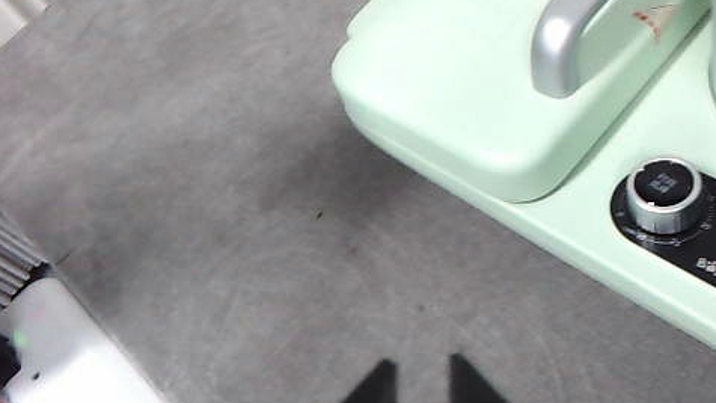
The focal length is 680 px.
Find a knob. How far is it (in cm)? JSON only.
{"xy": [667, 204], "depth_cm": 31.6}
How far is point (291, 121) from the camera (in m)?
0.53
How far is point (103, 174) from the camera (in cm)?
56.9
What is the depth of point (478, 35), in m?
0.39
